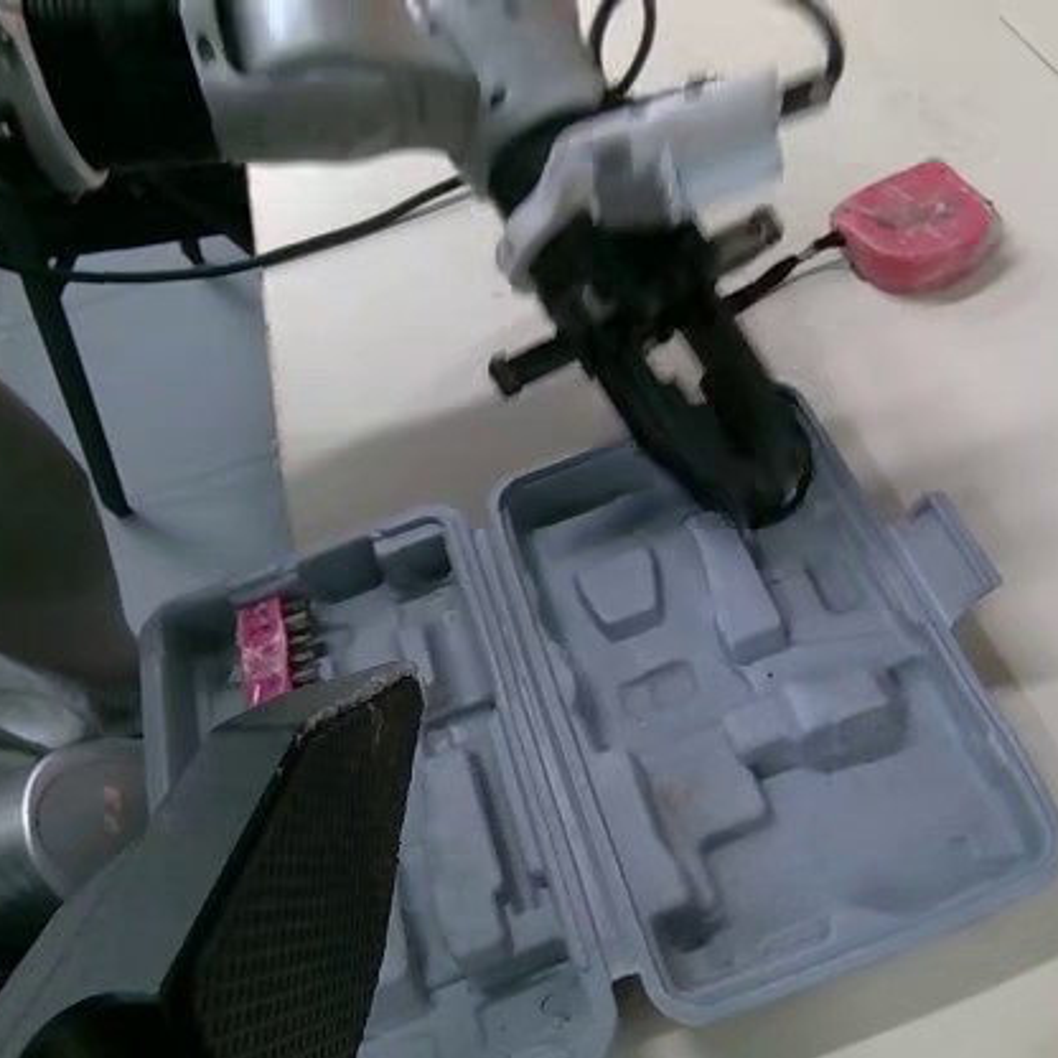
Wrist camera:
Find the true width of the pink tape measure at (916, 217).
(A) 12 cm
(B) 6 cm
(B) 6 cm
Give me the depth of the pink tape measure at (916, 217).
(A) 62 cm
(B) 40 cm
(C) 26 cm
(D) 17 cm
(B) 40 cm
